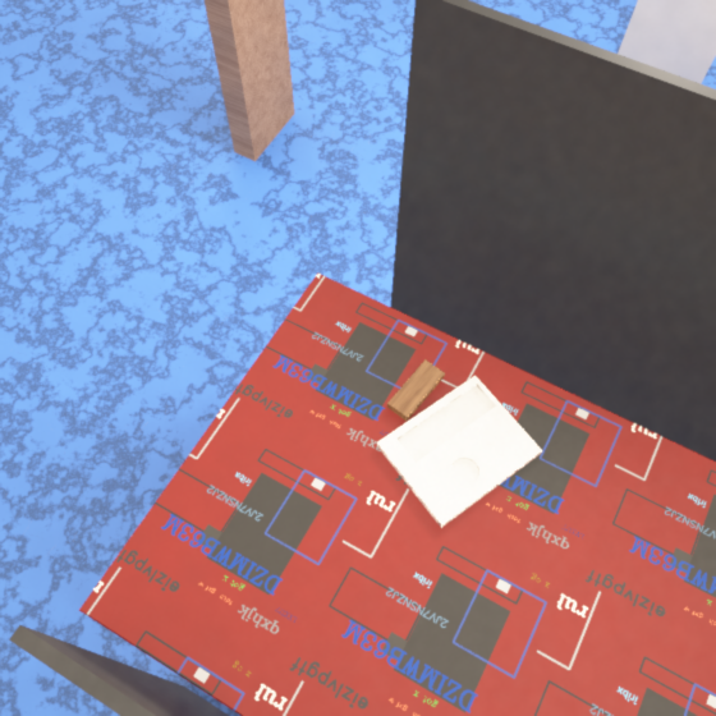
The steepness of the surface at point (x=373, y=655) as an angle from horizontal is 0 deg.
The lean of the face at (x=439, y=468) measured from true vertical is 90 deg.
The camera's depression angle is 62 deg.
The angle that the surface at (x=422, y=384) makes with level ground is 1 deg.
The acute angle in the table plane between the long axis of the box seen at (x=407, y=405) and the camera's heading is 39 deg.
